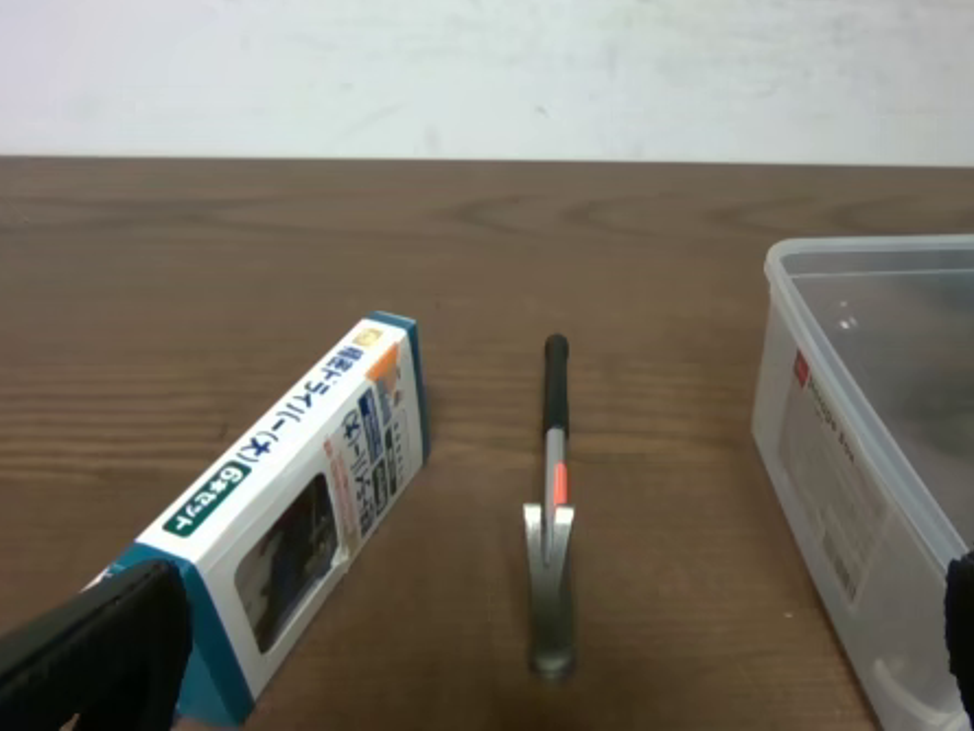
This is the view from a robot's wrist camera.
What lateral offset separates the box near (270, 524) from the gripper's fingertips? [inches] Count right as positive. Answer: -3.9
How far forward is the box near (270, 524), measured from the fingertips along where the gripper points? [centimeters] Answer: 10.0
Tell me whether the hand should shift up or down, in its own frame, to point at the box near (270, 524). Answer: down
